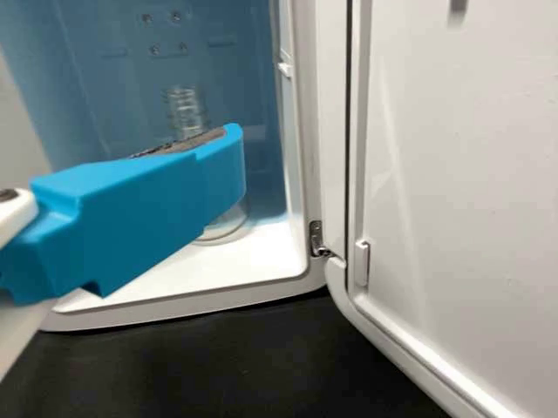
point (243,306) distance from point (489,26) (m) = 0.271
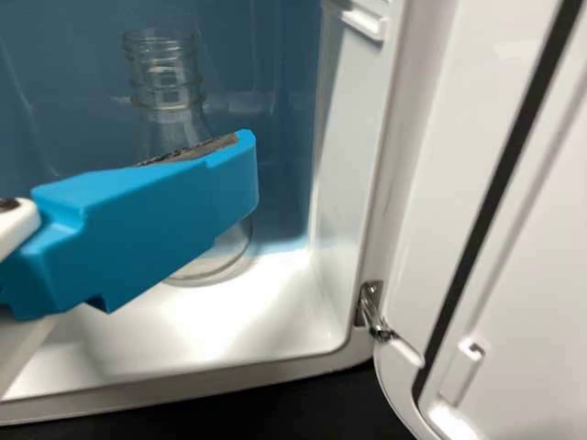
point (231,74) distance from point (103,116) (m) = 0.107
